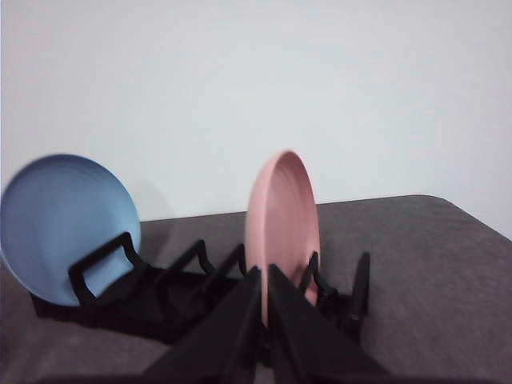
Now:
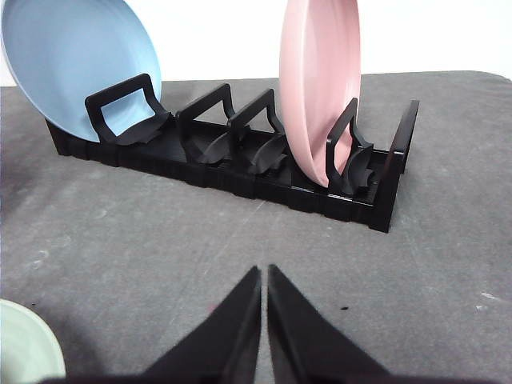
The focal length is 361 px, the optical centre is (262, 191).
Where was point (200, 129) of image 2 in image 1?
[177, 278]
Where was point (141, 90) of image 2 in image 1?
[120, 246]
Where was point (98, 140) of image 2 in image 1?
[77, 303]
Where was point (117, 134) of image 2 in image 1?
[96, 296]
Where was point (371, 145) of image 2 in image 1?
[335, 290]
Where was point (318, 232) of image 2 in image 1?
out of view
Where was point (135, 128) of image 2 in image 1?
[114, 285]
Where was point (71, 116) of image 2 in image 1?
[53, 282]
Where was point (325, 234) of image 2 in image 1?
out of view
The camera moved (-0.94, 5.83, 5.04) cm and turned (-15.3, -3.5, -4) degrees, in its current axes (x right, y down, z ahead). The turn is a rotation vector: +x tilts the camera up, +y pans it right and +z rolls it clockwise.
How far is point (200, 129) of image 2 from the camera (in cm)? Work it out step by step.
In image 1: (177, 278)
Lens distortion: small
Corrected for the turn = (177, 278) rotated by (15.3, 3.5, 4) degrees = (200, 174)
Disparity in y = 174 − 129 = 45 px
Pixels from centre = 174 − 191 = -17 px
Depth = (focal length × move down − pixels from centre × move ahead) ÷ disparity = (361 × 5.83 − (-17) × 5.04) ÷ 45 = (2104.63 − (-85.68)) ÷ 45 = 2190.31 ÷ 45 = 48.7 cm
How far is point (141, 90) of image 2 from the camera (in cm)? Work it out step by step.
In image 1: (120, 246)
Lens distortion: small
Corrected for the turn = (120, 246) rotated by (15.3, 3.5, 4) degrees = (145, 140)
Disparity in y = 140 − 90 = 50 px
Pixels from centre = 140 − 191 = -51 px
Depth = (focal length × move down − pixels from centre × move ahead) ÷ disparity = (361 × 5.83 − (-51) × 5.04) ÷ 50 = (2104.63 − (-257.04)) ÷ 50 = 2361.67 ÷ 50 = 47.2 cm
